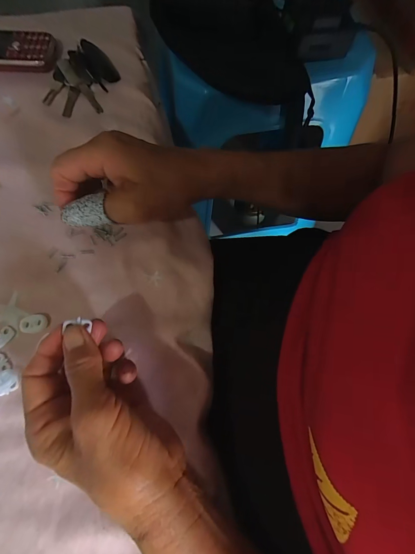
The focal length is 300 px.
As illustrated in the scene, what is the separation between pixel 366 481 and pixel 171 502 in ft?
0.337

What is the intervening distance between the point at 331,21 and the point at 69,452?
501 millimetres

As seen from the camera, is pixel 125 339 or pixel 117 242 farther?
pixel 117 242

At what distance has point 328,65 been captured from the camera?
1.312ft

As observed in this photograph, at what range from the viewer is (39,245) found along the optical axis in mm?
283

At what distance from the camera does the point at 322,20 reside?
0.353m

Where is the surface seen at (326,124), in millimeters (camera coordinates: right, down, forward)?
(180, -230, 451)

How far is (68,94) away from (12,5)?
1.409ft

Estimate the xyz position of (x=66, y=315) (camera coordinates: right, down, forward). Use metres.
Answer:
(-0.124, 0.034, 0.262)

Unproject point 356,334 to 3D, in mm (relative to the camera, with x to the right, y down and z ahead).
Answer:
(85, 33, 170)

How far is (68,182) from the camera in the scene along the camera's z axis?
0.238 metres

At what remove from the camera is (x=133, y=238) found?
0.286 meters

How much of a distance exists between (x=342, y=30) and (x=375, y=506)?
0.473 m

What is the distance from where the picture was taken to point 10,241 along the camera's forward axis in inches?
11.20

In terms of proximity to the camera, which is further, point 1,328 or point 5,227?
point 5,227

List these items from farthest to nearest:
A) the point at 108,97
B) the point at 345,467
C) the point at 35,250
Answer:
1. the point at 108,97
2. the point at 35,250
3. the point at 345,467

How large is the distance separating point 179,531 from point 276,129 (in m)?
0.466

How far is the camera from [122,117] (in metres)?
0.332

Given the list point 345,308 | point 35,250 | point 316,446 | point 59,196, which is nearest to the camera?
point 316,446

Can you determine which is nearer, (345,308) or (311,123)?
(345,308)

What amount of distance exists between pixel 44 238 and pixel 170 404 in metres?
0.194

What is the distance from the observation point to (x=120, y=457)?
0.158 m

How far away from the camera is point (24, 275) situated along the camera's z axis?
27.4cm
